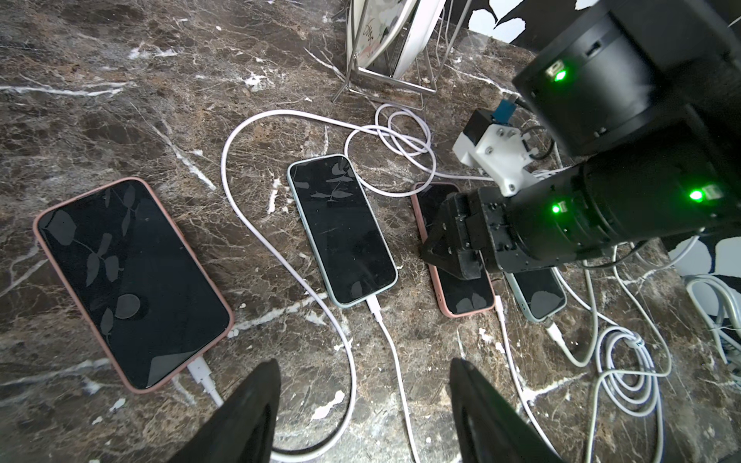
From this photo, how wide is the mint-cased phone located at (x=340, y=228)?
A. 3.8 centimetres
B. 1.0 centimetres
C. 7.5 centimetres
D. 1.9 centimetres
C
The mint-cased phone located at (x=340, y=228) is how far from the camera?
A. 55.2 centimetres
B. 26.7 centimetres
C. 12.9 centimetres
B
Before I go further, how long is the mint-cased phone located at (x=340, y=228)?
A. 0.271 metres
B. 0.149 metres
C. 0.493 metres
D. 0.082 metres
B
